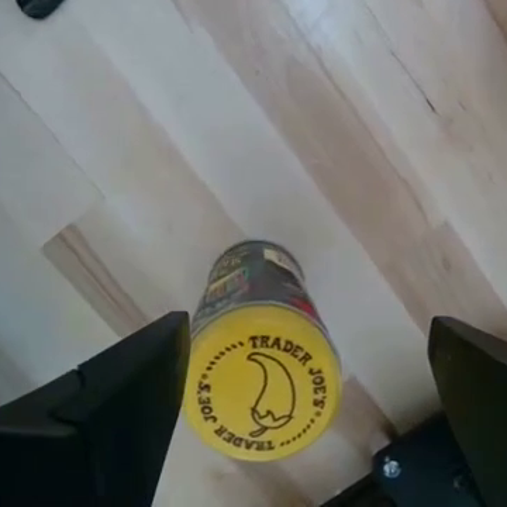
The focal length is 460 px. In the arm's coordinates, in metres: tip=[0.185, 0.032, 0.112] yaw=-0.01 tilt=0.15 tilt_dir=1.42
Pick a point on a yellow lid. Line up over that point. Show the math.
Yellow lid: at (262, 383)
Where the gripper would land: (299, 290)
Error right in the image ≈ -0.012 m
Error up in the image ≈ -0.023 m
Image right, in the arm's axes = (cos(yaw), sin(yaw)) = (cos(-0.01), sin(-0.01)) = (1.000, -0.010)
Image up, in the arm's axes = (-sin(yaw), cos(yaw)) = (0.010, 1.000)
Move = error right * image right + error up * image up = -0.012 * (1.000, -0.010) + (-0.023) * (0.010, 1.000) = (-0.012, -0.023) m
New position = tip + move = (0.185, 0.032) + (-0.012, -0.023) = (0.173, 0.009) m
Distance to move = sqrt((-0.012)^2 + (-0.023)^2) = 0.026 m
Lined up already (within 0.02 m)? 0.026 >= 0.02, so no
